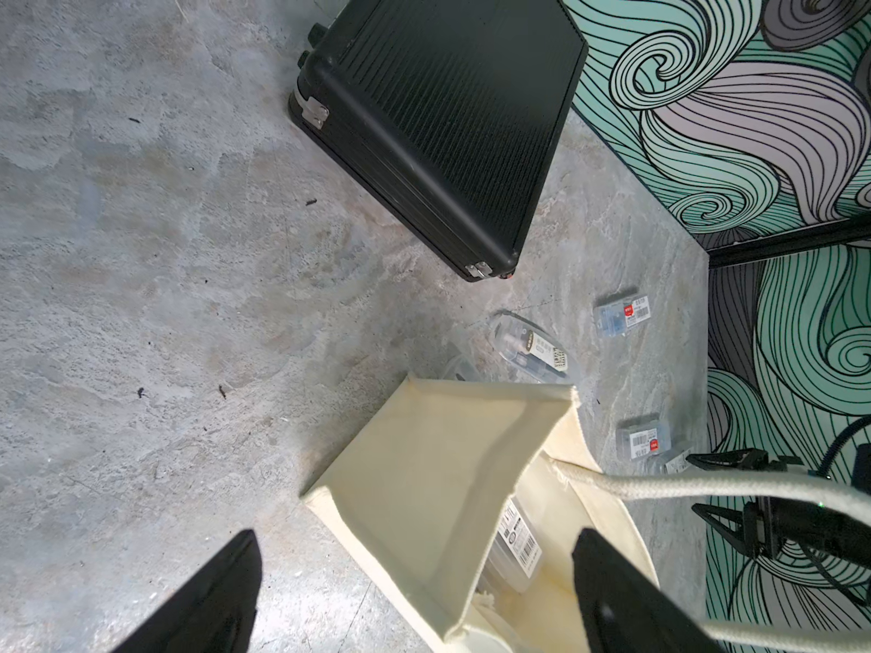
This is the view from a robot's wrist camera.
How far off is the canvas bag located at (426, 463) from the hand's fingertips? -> About 121 mm
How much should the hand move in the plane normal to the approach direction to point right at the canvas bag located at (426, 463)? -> 6 mm right, then 73 mm down
